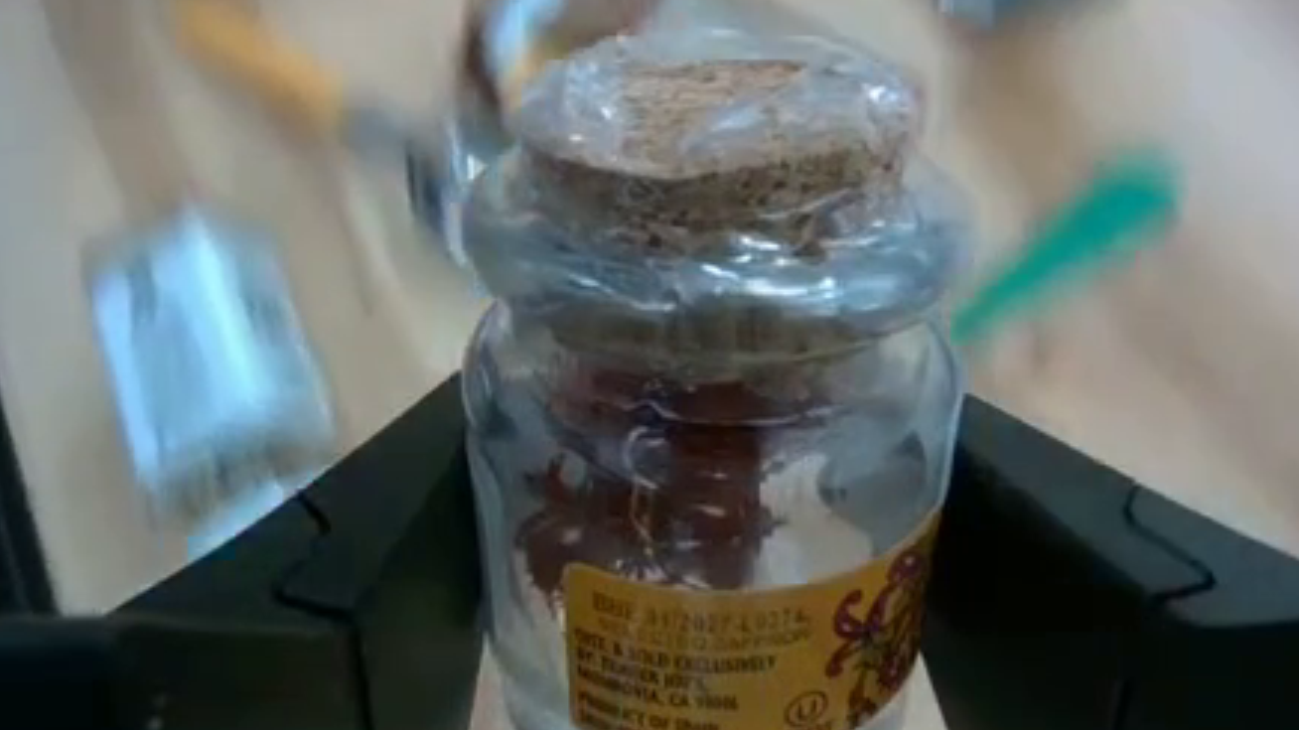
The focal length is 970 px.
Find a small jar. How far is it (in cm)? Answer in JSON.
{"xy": [713, 227], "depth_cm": 6.1}
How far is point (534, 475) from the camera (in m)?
0.07
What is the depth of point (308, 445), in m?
0.27
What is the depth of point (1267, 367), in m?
0.23
